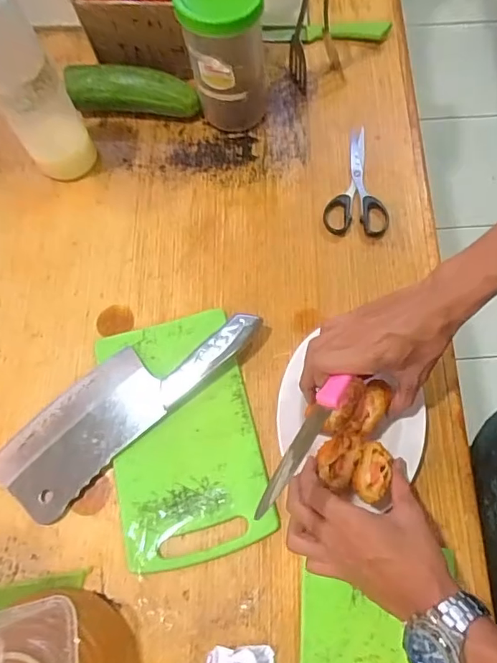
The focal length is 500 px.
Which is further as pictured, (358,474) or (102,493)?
(102,493)

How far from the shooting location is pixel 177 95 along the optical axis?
0.622 metres

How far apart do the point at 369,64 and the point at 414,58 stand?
1.315 metres

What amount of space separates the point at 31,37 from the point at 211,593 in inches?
20.66

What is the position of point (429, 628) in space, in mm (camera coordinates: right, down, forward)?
(122, 199, 322)

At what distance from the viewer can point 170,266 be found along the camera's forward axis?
57.9 centimetres

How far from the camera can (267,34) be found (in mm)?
697

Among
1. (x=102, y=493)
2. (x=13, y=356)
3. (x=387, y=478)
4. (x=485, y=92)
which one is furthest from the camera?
(x=485, y=92)

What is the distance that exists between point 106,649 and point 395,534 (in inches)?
10.35

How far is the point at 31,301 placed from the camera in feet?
1.911

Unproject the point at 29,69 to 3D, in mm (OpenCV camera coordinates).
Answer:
(-200, -244, 504)

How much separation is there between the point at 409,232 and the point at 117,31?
0.411 metres

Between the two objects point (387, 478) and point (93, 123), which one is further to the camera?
point (93, 123)

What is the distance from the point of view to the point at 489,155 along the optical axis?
1.551 metres

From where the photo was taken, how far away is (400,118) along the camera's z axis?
635 millimetres

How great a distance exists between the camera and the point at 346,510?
0.389 metres

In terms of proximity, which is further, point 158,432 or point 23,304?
point 23,304

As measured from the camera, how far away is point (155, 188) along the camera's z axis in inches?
24.40

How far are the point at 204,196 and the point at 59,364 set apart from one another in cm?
24.9

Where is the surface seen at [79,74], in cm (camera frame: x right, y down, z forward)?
(-19.6, -30.5, 63.4)

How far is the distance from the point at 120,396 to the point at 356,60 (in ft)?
1.748

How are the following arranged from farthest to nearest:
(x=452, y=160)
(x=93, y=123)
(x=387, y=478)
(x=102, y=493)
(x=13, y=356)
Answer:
1. (x=452, y=160)
2. (x=93, y=123)
3. (x=13, y=356)
4. (x=102, y=493)
5. (x=387, y=478)

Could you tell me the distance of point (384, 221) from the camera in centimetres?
57.0
